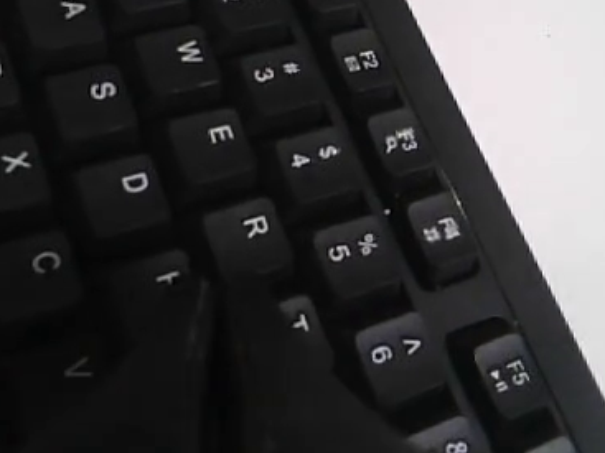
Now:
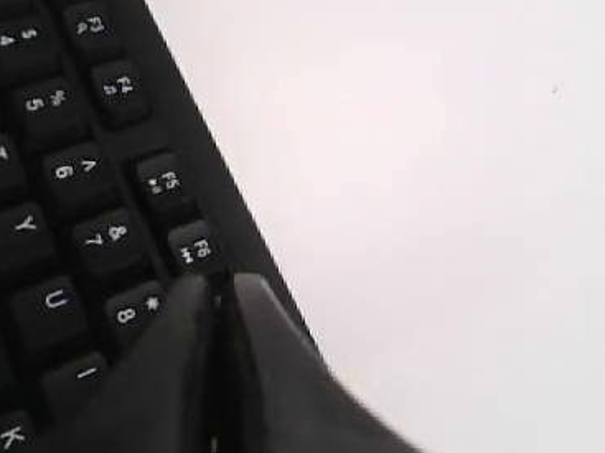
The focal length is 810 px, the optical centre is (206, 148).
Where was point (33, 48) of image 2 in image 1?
[333, 173]
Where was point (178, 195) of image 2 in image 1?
[529, 397]
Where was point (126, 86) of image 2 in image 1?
[450, 231]
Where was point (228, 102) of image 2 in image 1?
[533, 236]
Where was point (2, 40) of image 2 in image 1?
[295, 161]
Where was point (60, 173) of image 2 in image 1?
[376, 358]
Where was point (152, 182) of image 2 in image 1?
[494, 375]
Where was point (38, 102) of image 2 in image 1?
[343, 251]
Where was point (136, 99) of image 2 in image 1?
[463, 251]
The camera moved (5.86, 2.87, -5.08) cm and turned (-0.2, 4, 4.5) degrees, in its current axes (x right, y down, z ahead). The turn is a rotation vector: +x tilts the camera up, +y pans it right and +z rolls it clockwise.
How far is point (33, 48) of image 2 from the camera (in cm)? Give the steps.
Match in image 1: (333, 173)
Lens distortion: small
With the camera's turn undone = (333, 173) rotated by (0.2, -4, -4.5) degrees = (277, 162)
Disparity in x = 277 - 33 = 244 px
Pixels from centre = 277 - 206 = 71 px
Depth = (focal length * move right - pixels from centre * move ahead) / disparity = (810 * 5.86 - 71 * (-5.08)) / 244 = (4746.6 - (-360.68)) / 244 = 5107.28 / 244 = 20.9 cm
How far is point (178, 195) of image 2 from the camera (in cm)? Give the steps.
Match in image 1: (529, 397)
Lens distortion: small
With the camera's turn undone = (529, 397) rotated by (0.2, -4, -4.5) degrees = (483, 364)
Disparity in x = 483 - 178 = 305 px
Pixels from centre = 483 - 206 = 277 px
Depth = (focal length * move right - pixels from centre * move ahead) / disparity = (810 * 5.86 - 277 * (-5.08)) / 305 = (4746.6 - (-1407.16)) / 305 = 6153.76 / 305 = 20.2 cm
